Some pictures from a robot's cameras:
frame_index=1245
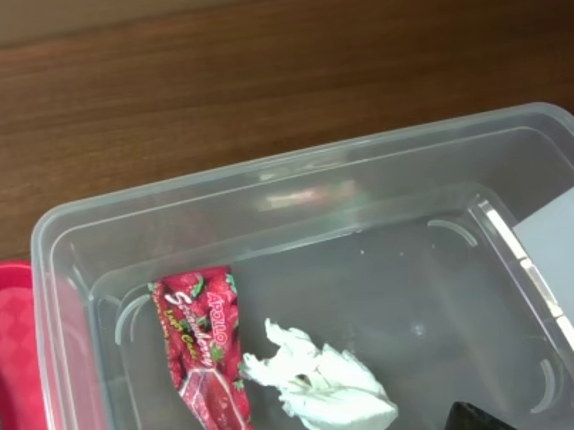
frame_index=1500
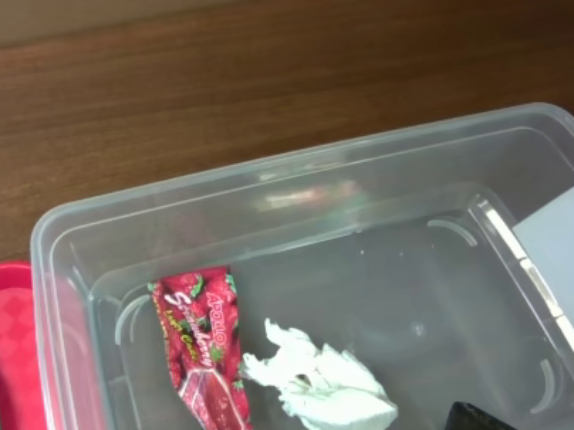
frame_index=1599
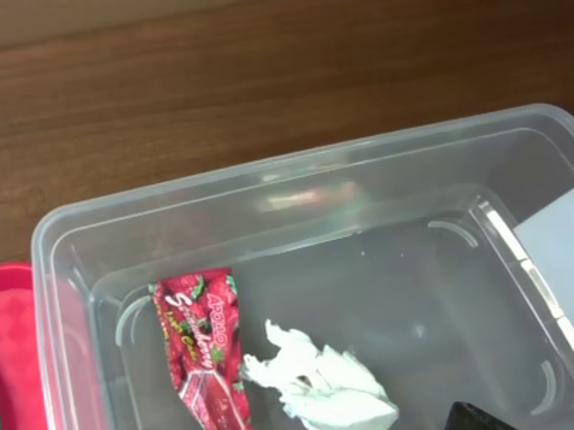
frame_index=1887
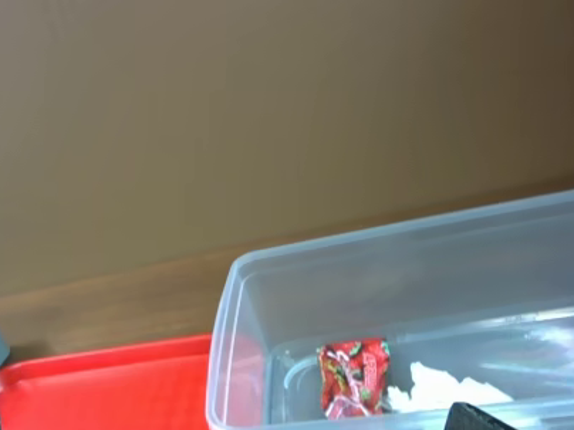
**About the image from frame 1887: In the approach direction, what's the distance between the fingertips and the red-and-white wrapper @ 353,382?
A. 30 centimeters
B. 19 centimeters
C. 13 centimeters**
B

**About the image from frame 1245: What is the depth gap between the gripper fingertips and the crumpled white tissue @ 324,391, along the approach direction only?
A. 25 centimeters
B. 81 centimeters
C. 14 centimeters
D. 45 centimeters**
C

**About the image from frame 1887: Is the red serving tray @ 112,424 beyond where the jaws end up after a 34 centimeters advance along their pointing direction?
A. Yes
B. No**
B

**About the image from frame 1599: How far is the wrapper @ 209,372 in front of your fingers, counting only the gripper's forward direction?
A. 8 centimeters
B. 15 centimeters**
B

